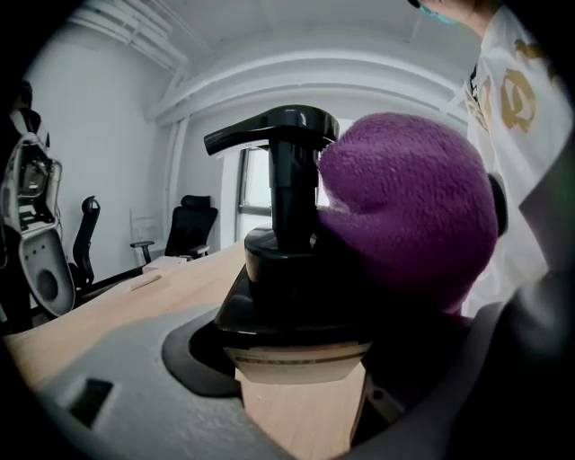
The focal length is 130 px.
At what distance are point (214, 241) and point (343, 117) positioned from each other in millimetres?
1761

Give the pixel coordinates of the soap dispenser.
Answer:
[287, 270]

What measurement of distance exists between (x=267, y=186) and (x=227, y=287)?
135.5 cm

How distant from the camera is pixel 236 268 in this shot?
49.7 cm

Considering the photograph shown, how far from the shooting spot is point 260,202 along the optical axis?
1586 mm

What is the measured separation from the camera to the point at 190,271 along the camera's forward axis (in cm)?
40.8

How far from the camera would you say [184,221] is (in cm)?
118.1

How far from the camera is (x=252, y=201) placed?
5.258 ft

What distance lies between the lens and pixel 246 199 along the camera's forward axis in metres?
1.603

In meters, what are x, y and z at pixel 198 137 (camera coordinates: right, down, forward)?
(-1.149, -1.126, 1.262)

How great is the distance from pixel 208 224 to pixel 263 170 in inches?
33.85

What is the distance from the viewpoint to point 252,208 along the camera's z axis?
5.141 feet

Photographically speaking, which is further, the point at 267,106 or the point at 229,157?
the point at 229,157

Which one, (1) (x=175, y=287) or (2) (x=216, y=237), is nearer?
(1) (x=175, y=287)

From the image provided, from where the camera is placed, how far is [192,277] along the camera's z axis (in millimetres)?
381

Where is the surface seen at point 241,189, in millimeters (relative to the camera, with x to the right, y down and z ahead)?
(-620, -499, 1534)

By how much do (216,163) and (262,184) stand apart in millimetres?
575
